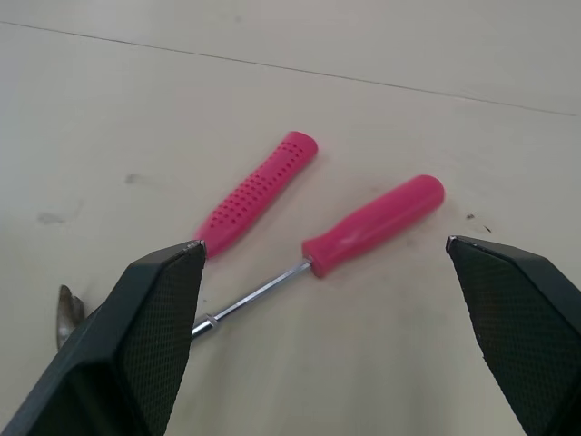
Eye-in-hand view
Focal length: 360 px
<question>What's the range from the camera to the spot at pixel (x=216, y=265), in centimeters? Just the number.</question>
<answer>18.1</answer>
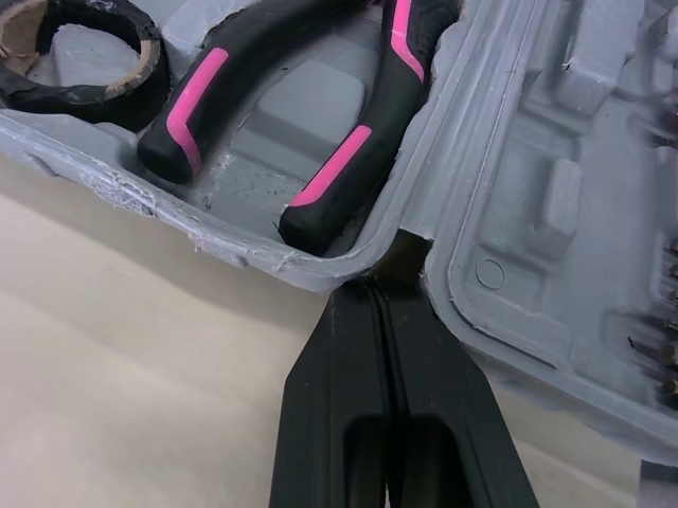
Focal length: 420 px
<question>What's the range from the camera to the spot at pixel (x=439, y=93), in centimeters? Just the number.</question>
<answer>9.7</answer>
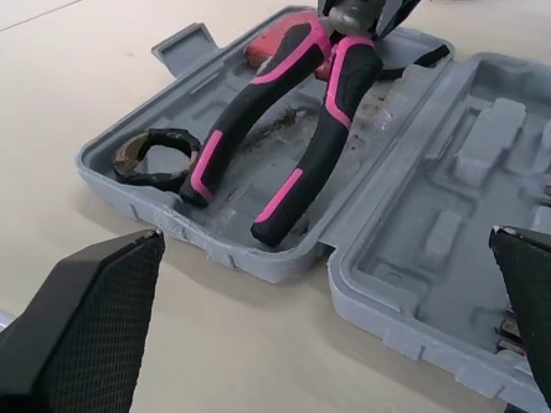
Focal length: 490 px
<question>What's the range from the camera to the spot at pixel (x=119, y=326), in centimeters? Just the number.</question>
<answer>7.9</answer>
